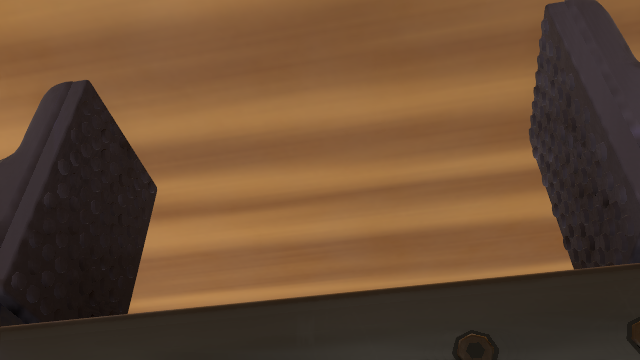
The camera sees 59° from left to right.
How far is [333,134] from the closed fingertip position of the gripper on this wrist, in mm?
133

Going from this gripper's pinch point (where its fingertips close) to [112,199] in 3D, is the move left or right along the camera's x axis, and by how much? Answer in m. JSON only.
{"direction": "left", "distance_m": 0.046}

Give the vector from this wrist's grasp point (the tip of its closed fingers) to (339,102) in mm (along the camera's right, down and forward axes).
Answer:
(8, -18, 118)

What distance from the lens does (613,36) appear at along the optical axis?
9.9 centimetres

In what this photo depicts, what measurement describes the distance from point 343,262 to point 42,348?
0.918ft

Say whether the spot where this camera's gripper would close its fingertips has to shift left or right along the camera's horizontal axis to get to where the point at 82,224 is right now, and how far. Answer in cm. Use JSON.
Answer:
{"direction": "left", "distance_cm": 4.8}

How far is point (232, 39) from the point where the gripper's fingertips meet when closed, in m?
0.107

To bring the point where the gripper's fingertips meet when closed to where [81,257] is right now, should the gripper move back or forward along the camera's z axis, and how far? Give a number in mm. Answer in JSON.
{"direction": "back", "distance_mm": 19}

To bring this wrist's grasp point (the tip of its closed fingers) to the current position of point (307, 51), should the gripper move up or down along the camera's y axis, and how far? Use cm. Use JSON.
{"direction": "up", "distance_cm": 3.5}

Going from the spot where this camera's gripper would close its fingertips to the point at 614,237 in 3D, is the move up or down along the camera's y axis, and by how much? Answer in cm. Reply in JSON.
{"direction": "down", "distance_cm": 2.5}

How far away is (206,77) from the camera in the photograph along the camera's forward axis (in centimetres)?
23.8

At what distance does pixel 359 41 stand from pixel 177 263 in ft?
0.624

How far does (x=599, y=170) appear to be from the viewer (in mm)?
90

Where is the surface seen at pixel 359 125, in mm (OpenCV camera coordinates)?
(18, -25, 259)

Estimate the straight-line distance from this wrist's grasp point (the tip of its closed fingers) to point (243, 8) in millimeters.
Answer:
100

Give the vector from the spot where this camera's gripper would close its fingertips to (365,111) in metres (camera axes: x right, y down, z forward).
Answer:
(0.020, -0.014, 0.122)

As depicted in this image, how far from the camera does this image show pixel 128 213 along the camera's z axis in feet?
0.434

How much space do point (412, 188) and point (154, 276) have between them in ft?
0.570

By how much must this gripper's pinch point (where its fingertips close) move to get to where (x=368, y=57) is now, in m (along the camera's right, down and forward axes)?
(0.019, -0.033, 0.100)

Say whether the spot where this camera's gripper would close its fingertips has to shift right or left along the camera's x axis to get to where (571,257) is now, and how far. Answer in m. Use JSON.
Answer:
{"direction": "right", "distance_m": 0.049}
